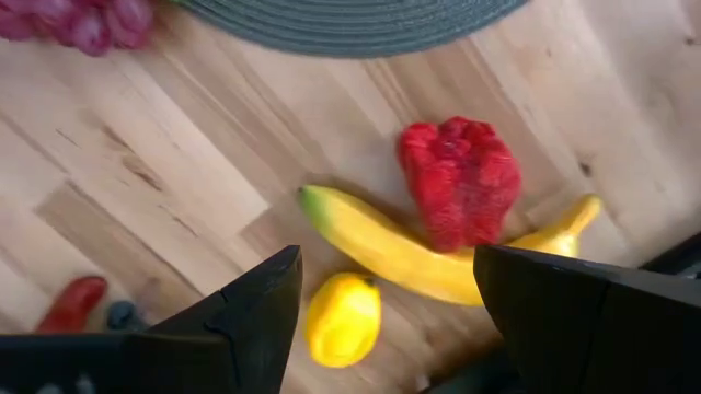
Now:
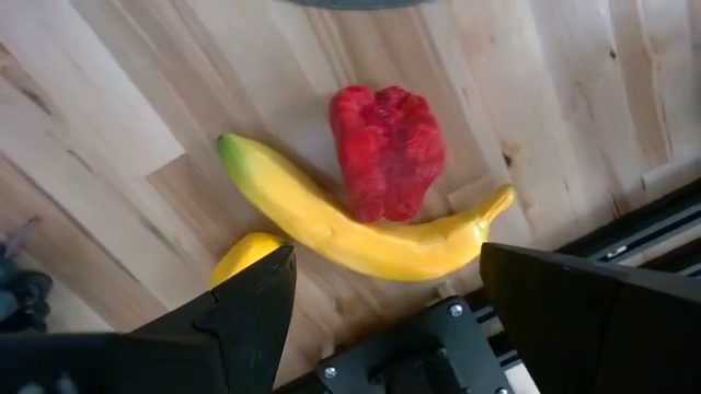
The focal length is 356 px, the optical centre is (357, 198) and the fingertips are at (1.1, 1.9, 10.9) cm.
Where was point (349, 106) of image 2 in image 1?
[417, 144]
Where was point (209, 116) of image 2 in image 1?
[289, 172]
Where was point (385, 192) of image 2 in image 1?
[462, 221]
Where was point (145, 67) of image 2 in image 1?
[232, 141]
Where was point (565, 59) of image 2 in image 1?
[633, 56]
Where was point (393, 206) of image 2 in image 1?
[472, 233]
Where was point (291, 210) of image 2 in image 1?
[372, 248]
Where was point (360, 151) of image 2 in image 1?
[434, 186]
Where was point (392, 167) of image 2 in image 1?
[467, 197]
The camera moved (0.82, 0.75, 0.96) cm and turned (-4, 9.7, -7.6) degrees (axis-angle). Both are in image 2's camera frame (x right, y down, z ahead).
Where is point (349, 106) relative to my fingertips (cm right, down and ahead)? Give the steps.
Same point in image 1: (417, 144)
Lens distortion: small
Without the rotation = (417, 144) rotated by (4, -9.7, 7.6) degrees = (365, 124)
Shift in y = 124 - 106 = 18 px
Pixels from centre = 124 - 198 = -74 px
Depth = (focal length * move down - pixels from centre * move ahead) / shift = (356 * 0.75 - (-74) * 0.96) / 18 = (267 - (-71.04)) / 18 = 338.04 / 18 = 18.8 cm
Right of the camera = (x - centre x) * depth / focal length = (349 - 357) * 18.8 / 356 = -0.4 cm
Down from the camera = (y - centre y) * depth / focal length = (106 - 198) * 18.8 / 356 = -4.9 cm
From the fingertips = (right, down, depth) - fingertips = (-0.4, -4.9, 18.8) - (1.1, 1.9, 10.9) = (-1.5, -6.8, 7.9) cm
Between the fingers? no
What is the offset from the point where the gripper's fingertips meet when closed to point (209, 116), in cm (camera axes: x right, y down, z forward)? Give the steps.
Same point in image 1: (289, 172)
Lens distortion: small
Without the rotation = (289, 172) rotated by (4, -9.7, 7.6) degrees = (229, 132)
Shift in x = 229 - 209 = 20 px
Pixels from centre = 229 - 357 = -128 px
Depth = (focal length * move right - pixels from centre * move ahead) / shift = (356 * 0.82 - (-128) * 0.96) / 20 = (291.92 - (-122.88)) / 20 = 414.8 / 20 = 20.7 cm
Right of the camera = (x - centre x) * depth / focal length = (209 - 357) * 20.7 / 356 = -8.6 cm
Down from the camera = (y - centre y) * depth / focal length = (116 - 198) * 20.7 / 356 = -4.8 cm
From the fingertips = (right, down, depth) - fingertips = (-8.6, -4.8, 20.7) - (1.1, 1.9, 10.9) = (-9.7, -6.7, 9.8) cm
Between the fingers? no
